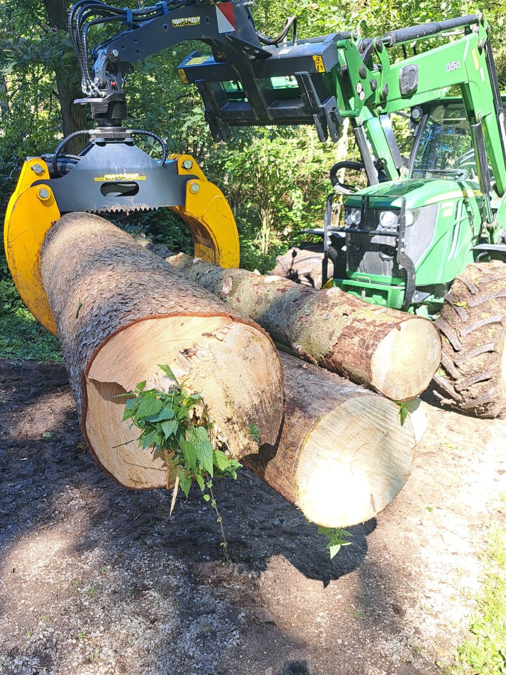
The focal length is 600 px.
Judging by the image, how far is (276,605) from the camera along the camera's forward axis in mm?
3274

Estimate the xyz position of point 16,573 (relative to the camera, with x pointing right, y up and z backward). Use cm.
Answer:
(-137, -136, -341)

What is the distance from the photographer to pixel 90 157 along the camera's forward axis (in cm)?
487

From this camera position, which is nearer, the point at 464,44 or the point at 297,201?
the point at 464,44

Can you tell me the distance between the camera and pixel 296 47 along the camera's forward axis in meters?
4.58

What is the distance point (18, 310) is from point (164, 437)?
6.44 m

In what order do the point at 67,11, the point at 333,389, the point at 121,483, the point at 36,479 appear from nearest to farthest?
the point at 121,483 < the point at 333,389 < the point at 36,479 < the point at 67,11

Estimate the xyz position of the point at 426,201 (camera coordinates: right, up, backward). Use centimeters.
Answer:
(141, 110, -490)

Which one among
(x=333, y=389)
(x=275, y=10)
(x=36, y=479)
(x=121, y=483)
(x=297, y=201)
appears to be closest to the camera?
(x=121, y=483)

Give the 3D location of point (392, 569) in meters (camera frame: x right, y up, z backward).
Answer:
(0.81, -1.36, -3.56)

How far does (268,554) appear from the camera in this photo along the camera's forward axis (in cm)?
366

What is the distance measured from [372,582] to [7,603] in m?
2.03

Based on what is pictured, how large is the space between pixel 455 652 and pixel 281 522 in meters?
1.31

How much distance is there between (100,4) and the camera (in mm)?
4729

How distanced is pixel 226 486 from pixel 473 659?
1.98 metres

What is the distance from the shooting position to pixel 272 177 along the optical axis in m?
10.5

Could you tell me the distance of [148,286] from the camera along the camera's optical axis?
9.14 ft

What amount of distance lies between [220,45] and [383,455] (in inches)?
137

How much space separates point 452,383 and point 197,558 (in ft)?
7.69

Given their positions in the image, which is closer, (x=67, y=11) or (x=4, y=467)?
(x=4, y=467)

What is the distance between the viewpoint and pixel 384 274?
5022mm

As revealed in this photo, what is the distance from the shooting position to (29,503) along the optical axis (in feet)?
13.4

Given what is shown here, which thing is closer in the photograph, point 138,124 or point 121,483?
point 121,483
